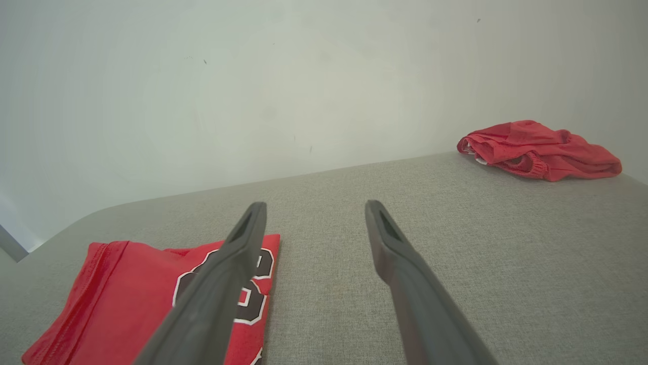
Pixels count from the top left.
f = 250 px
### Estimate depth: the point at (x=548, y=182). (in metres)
About 0.308 m from the camera.

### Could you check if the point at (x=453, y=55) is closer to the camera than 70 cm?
yes

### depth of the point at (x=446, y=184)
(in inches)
The camera is 13.6 in from the point at (x=446, y=184).

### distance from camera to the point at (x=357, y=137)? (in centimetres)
I'd say 60.3 cm.

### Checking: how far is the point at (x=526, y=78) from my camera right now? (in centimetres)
Its depth is about 50.7 cm.

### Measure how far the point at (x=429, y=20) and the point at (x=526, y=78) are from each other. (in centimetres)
~24.2 cm

